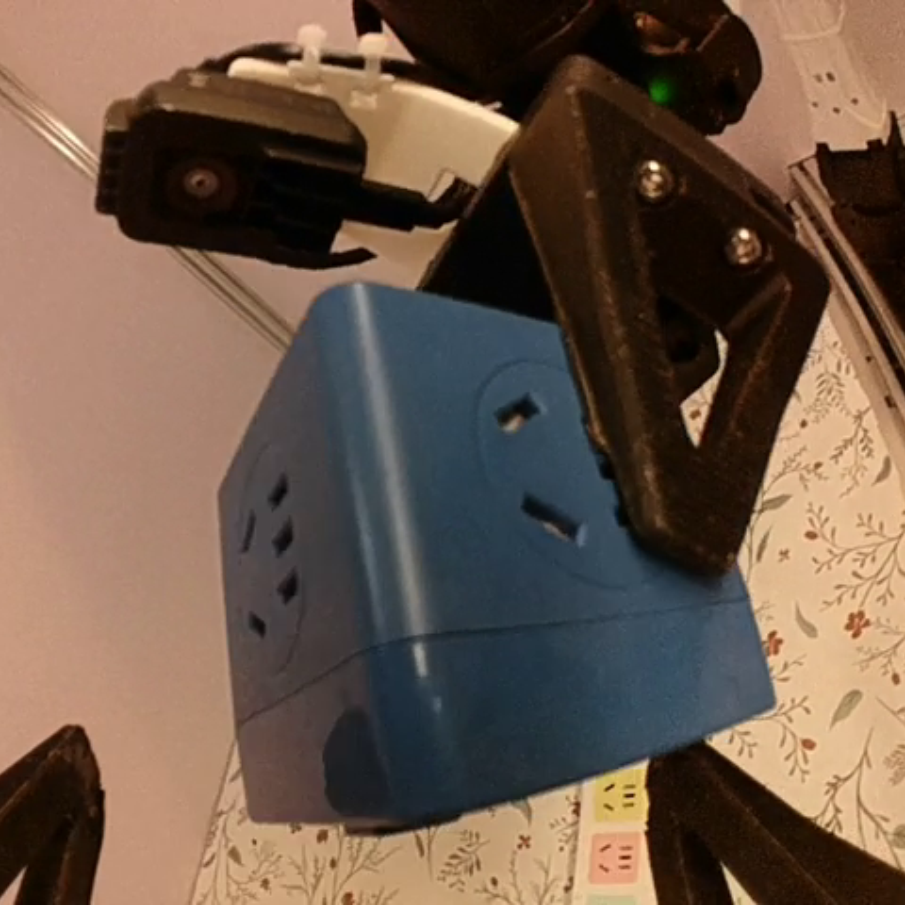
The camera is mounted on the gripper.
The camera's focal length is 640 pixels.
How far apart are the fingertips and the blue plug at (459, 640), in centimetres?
5.1 centimetres.
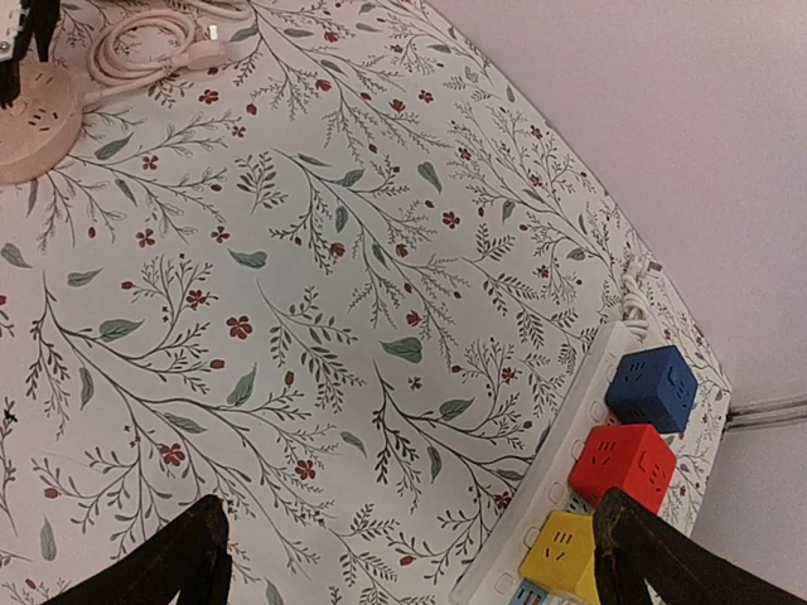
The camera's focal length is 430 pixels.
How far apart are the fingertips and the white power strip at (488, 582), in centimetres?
23.7 centimetres.
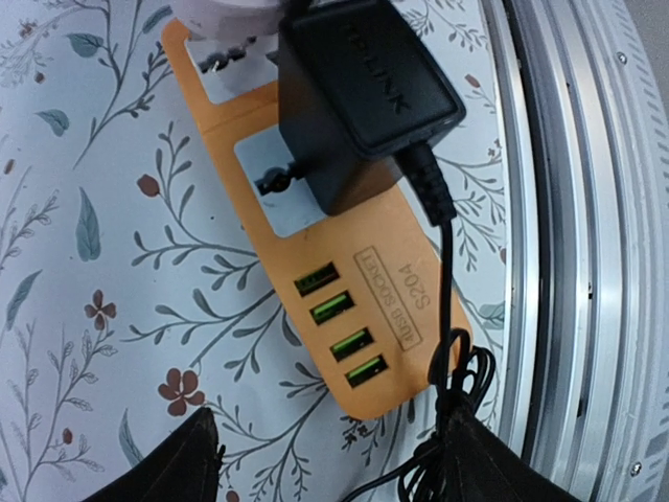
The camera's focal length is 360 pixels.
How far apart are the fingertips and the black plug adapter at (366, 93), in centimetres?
8.7 centimetres.
